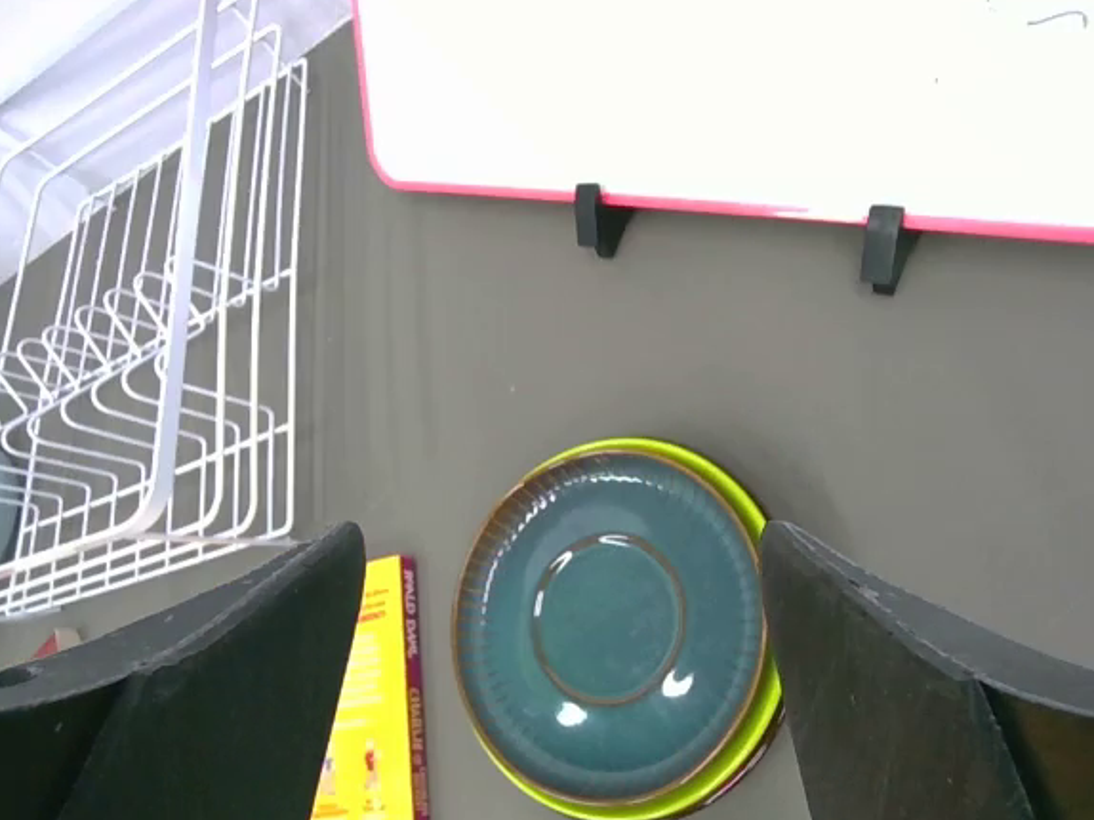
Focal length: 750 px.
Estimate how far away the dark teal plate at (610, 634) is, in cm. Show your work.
Actual size ≈ 13.6 cm
Edges: (608, 454), (608, 801)
Size in the image = 801 - 454 = 347 px
Depth = focal length * actual size / size in the image = 750 * 13.6 / 347 = 29.4 cm
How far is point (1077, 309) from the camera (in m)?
0.28
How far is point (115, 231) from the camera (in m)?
0.65
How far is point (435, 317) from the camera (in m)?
0.44
